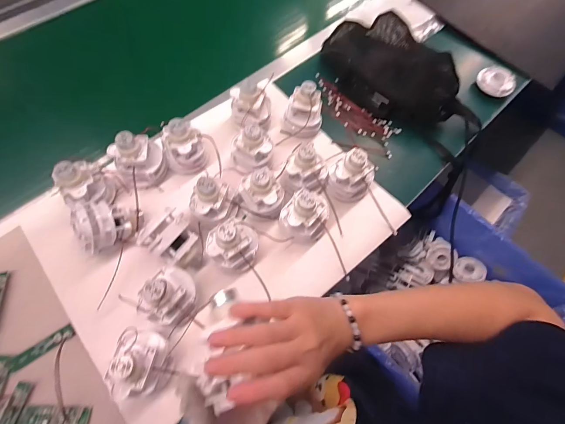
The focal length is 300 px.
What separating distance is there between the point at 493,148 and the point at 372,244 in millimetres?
1498

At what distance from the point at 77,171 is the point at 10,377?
269 millimetres

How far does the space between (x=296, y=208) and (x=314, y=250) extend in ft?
0.272

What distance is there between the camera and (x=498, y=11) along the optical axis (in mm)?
678

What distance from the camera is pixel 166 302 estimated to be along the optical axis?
0.358m

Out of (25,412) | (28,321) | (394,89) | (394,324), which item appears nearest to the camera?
(394,324)

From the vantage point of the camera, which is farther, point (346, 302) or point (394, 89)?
point (394, 89)

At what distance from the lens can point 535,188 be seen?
1.524 metres

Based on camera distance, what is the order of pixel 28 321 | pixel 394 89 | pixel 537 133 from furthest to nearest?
1. pixel 537 133
2. pixel 394 89
3. pixel 28 321

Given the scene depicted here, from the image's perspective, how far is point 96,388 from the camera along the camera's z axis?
0.386 m

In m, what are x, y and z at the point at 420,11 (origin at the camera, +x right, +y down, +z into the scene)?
(0.308, -0.447, 0.672)

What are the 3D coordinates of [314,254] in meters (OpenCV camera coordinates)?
(0.049, 0.066, 0.460)

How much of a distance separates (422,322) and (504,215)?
3.461ft

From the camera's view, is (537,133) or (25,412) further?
(537,133)

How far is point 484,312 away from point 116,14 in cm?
91.5

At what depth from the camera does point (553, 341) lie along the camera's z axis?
2.053 feet

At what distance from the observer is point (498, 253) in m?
0.699

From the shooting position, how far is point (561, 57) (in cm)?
64.7

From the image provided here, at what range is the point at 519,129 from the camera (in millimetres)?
1515

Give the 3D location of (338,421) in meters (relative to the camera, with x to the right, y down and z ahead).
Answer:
(0.053, 0.198, 0.286)

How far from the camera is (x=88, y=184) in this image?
1.383 feet

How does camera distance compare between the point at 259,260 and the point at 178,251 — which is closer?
the point at 178,251

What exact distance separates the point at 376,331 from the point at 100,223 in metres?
0.358
